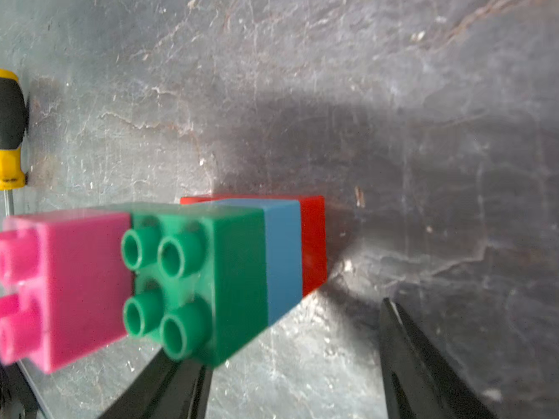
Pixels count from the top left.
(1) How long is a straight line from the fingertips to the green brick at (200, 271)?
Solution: The fingertips are 4.6 centimetres from the green brick at (200, 271).
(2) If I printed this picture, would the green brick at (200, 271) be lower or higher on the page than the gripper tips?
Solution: In the picture, the green brick at (200, 271) appears higher than the gripper tips.
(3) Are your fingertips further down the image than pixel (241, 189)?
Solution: Yes.
